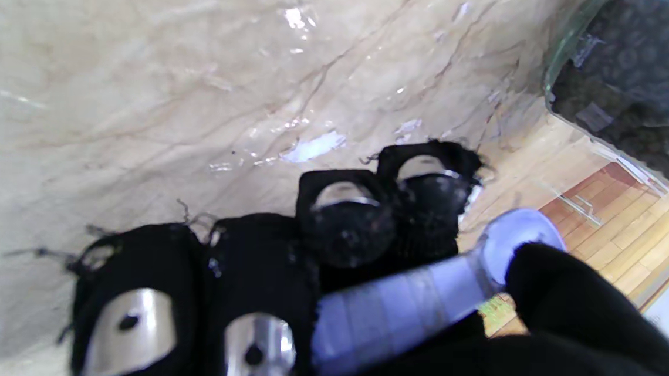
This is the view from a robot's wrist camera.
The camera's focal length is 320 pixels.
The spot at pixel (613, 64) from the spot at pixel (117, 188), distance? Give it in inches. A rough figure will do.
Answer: I'd say 10 inches.
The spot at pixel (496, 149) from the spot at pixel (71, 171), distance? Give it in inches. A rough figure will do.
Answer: I'd say 11 inches.
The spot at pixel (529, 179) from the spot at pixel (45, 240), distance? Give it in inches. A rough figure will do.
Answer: I'd say 18 inches.
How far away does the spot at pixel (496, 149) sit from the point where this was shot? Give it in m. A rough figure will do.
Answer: Approximately 0.27 metres.
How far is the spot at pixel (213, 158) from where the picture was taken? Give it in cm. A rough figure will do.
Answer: The depth is 12 centimetres.
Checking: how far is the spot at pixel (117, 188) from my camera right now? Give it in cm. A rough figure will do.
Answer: Around 10 centimetres.
